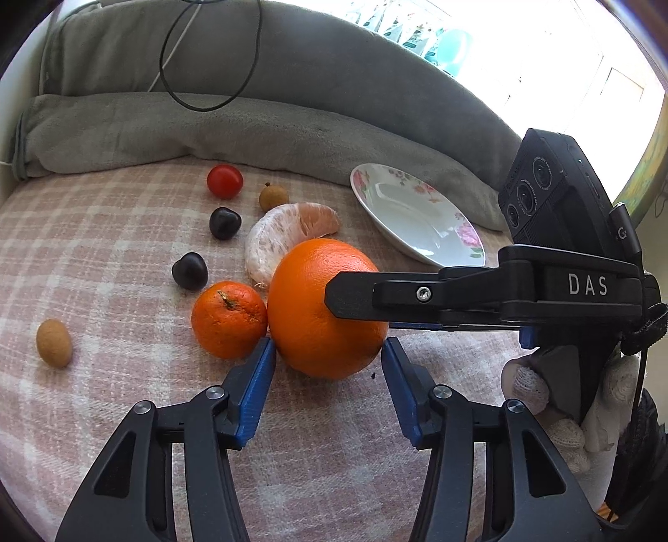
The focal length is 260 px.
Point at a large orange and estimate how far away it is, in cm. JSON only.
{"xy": [317, 309], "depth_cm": 10.8}
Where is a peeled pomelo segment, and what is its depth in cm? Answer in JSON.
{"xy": [283, 237], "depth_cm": 18.1}
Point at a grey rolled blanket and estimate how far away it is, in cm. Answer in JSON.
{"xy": [251, 124], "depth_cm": 21.4}
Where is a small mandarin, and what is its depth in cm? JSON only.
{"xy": [228, 320], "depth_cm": 11.3}
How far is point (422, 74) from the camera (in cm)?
23.6
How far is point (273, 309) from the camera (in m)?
0.119
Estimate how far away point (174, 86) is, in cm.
18.6
